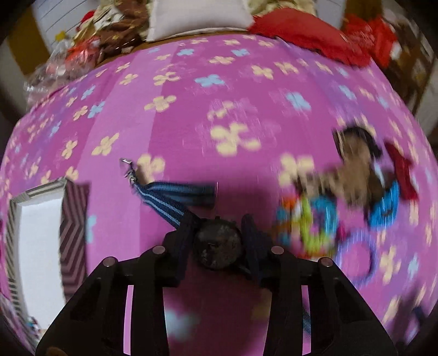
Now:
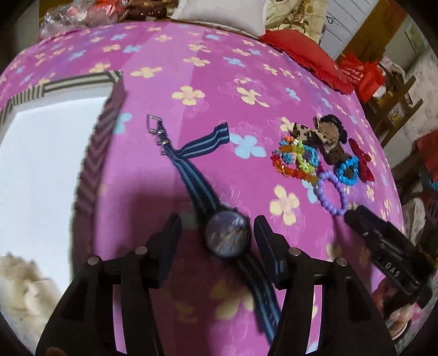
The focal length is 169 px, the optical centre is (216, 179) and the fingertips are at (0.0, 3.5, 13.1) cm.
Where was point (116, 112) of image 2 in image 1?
[82, 218]
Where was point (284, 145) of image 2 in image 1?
[281, 220]
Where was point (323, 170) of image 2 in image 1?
[346, 234]
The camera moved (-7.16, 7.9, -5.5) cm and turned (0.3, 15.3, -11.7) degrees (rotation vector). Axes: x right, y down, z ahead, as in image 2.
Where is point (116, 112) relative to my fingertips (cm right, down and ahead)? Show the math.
Same point in image 1: (82, 218)
Lens distortion: too large to triangulate
Estimated depth ≈ 14.4 cm
Right of the camera ≈ -10.4 cm
Down from the camera ≈ -7.0 cm
From the fingertips = (right, down, depth) − fingertips = (-10.4, -7.0, 14.4) − (0.0, 3.5, 13.1) = (-10.4, -10.5, 1.3) cm
Is that point where the fingertips would close? no
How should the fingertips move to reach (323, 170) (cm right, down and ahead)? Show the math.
Same point in image 1: (346, 234)
Lens distortion: too large to triangulate
Estimated depth ≈ 19.3 cm
Right of the camera ≈ 14.2 cm
Down from the camera ≈ -1.1 cm
From the fingertips = (right, down, depth) − fingertips = (14.2, -1.1, 19.3) − (0.0, 3.5, 13.1) = (14.2, -4.6, 6.2) cm
Is that point where the fingertips would close? no
